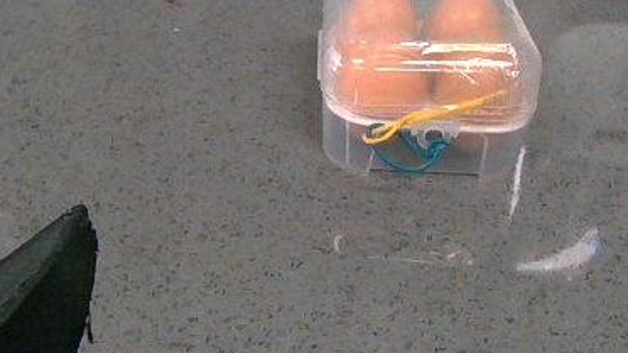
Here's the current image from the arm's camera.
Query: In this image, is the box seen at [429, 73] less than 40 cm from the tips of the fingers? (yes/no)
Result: yes
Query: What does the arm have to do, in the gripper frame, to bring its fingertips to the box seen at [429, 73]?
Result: right 4.5 cm, down 7.5 cm and forward 18.7 cm
